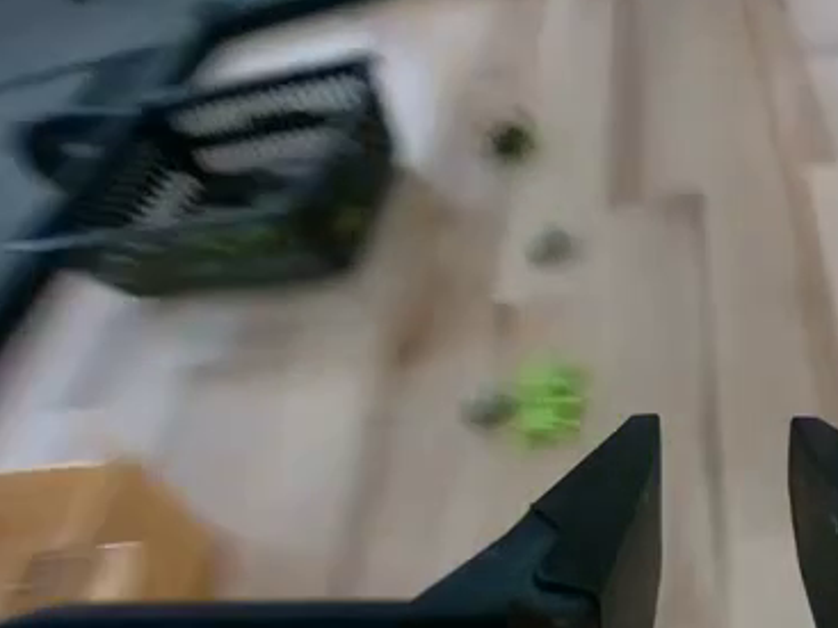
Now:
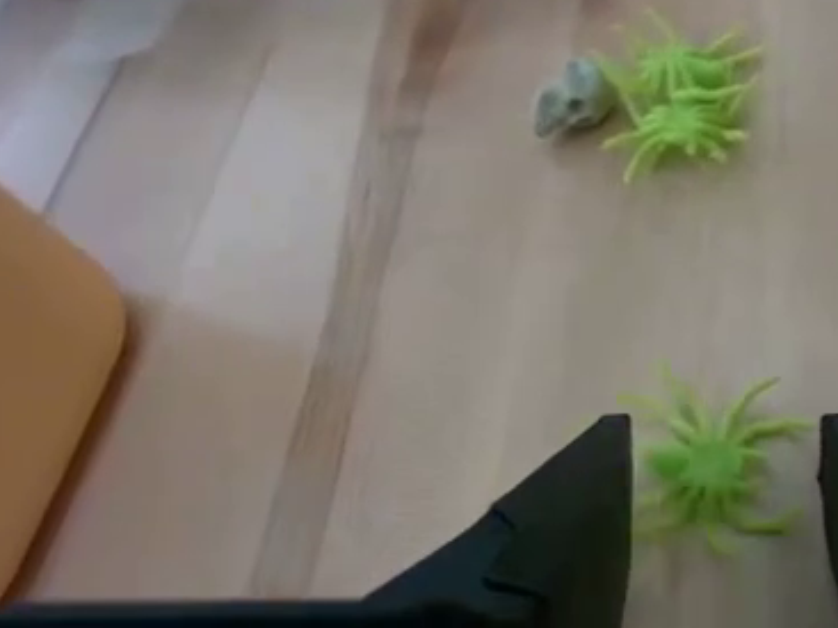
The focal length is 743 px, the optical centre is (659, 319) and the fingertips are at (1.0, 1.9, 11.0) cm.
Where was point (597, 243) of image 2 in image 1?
[498, 490]
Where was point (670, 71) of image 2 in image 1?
[541, 386]
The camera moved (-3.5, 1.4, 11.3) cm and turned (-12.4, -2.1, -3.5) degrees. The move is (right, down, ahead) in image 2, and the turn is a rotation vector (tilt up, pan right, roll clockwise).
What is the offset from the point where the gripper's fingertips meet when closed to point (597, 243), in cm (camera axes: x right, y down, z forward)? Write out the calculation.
Match in image 1: (498, 490)
Lens distortion: small
Without the rotation = (498, 490) rotated by (12.4, 2.1, 3.5) degrees = (525, 317)
Shift in y = 317 − 243 = 74 px
Pixels from centre = 317 − 319 = -2 px
Depth = (focal length × move down − pixels from centre × move ahead) / shift = (743 × 1.4 − (-2) × 11.3) / 74 = (1040.2 − (-22.6)) / 74 = 1062.8 / 74 = 14.4 cm
Right of the camera = (x − centre x) × depth / focal length = (597 − 659) × 14.4 / 743 = -1.2 cm
Down from the camera = (y − centre y) × depth / focal length = (243 − 319) × 14.4 / 743 = -1.5 cm
From the fingertips = (right, down, depth) − fingertips = (-1.2, -1.5, 14.4) − (1.0, 1.9, 11.0) = (-2.2, -3.4, 3.4) cm
Between the fingers? no
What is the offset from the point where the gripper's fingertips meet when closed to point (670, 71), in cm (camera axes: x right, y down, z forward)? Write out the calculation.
Match in image 1: (541, 386)
Lens distortion: small
Without the rotation = (541, 386) rotated by (12.4, 2.1, 3.5) degrees = (569, 218)
Shift in y = 218 − 71 = 147 px
Pixels from centre = 218 − 319 = -101 px
Depth = (focal length × move down − pixels from centre × move ahead) / shift = (743 × 1.4 − (-101) × 11.3) / 147 = (1040.2 − (-1141.3)) / 147 = 2181.5 / 147 = 14.8 cm
Right of the camera = (x − centre x) × depth / focal length = (670 − 659) × 14.8 / 743 = 0.2 cm
Down from the camera = (y − centre y) × depth / focal length = (71 − 319) × 14.8 / 743 = -4.9 cm
From the fingertips = (right, down, depth) − fingertips = (0.2, -4.9, 14.8) − (1.0, 1.9, 11.0) = (-0.8, -6.8, 3.8) cm
Between the fingers? no
